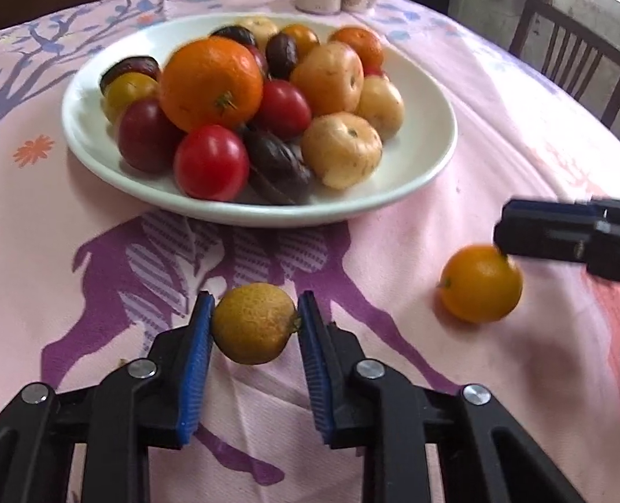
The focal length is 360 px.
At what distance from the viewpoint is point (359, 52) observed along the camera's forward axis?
8.96 inches

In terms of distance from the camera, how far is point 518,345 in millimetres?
150

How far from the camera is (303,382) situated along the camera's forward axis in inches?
5.17

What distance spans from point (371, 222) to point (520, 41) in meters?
0.930

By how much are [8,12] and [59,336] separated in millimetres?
1175

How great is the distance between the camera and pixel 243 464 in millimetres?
108

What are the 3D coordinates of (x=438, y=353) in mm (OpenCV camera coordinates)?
(57, 45, 145)

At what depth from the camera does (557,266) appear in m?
0.181

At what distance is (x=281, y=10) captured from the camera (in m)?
0.406

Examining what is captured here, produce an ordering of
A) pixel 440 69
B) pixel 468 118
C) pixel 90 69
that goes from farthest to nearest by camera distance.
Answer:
pixel 440 69, pixel 468 118, pixel 90 69

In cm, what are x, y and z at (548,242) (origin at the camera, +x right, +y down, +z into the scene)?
(9.8, -0.1, 12.2)

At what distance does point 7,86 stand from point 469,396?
16.34 inches

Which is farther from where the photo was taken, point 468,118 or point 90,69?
point 468,118

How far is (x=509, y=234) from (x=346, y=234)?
0.261 ft

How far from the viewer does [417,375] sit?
13.8 centimetres

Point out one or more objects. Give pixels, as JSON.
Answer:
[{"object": "wooden chair", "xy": [572, 60]}]

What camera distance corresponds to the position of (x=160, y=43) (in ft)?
0.788

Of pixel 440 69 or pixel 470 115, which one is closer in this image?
pixel 470 115
